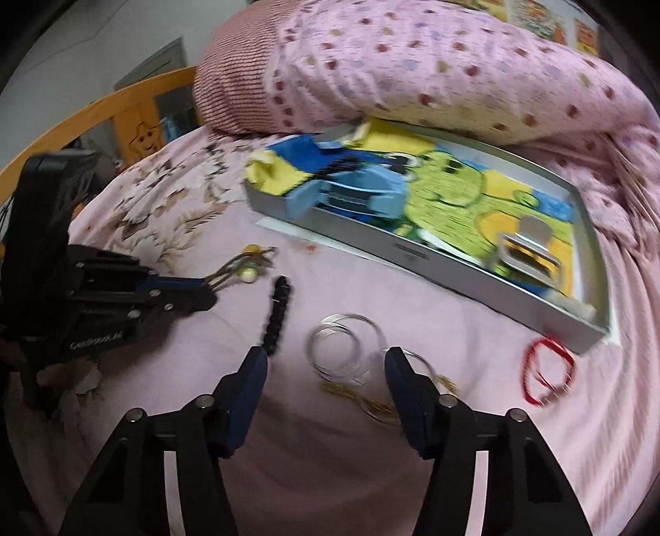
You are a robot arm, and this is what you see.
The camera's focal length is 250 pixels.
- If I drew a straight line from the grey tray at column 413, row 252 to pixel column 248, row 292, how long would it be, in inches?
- 4.6 inches.
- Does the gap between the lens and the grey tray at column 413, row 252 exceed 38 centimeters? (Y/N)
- N.
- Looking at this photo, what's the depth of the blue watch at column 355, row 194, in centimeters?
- 17.8 centimeters.
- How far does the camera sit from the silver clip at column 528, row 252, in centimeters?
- 13.6 centimeters.
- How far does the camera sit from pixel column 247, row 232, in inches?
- 8.9 inches.
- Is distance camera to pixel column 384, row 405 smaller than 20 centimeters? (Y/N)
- Y.
